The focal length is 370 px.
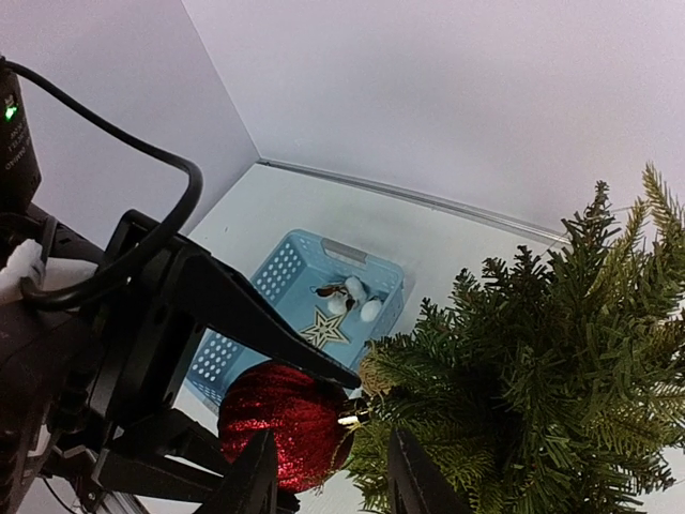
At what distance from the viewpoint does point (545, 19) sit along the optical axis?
316 millimetres

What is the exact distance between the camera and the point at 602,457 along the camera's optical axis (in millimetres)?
119

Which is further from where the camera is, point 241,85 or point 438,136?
point 241,85

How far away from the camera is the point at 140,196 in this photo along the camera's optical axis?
678 mm

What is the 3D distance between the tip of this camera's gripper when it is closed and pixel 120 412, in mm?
78

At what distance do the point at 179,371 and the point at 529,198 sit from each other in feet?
1.889

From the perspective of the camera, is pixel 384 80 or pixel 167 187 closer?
pixel 384 80

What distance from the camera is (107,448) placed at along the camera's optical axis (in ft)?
0.324

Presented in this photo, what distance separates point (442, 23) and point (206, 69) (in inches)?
20.98

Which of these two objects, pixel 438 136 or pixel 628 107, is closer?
pixel 628 107

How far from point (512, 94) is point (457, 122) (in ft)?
0.352

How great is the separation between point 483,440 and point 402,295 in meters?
0.416

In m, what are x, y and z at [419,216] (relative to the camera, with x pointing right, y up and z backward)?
(0.152, 0.073, -0.650)

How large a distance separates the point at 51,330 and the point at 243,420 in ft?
0.267

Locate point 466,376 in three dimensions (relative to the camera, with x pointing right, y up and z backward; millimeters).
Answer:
(71, -64, -183)

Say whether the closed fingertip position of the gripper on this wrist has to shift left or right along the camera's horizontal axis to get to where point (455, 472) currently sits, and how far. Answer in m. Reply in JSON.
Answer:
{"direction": "right", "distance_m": 0.051}

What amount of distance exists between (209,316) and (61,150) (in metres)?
0.625

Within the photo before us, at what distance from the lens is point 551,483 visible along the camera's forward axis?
12.5 cm

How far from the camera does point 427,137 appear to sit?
1.900ft

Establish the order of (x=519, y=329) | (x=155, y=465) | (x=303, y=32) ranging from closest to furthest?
(x=155, y=465), (x=519, y=329), (x=303, y=32)

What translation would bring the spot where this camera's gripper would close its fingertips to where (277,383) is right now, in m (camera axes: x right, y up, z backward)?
(-0.021, 0.005, -0.038)

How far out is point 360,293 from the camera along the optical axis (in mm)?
559

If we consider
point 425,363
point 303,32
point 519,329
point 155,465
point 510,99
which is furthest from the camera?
point 303,32

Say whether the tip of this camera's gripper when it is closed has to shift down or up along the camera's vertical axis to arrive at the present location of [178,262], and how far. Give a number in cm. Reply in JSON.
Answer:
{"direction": "up", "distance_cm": 5.0}

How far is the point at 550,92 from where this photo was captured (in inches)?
15.22

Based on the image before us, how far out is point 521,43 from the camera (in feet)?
1.181

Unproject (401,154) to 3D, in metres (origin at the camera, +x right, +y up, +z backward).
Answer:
(0.122, 0.187, -0.645)
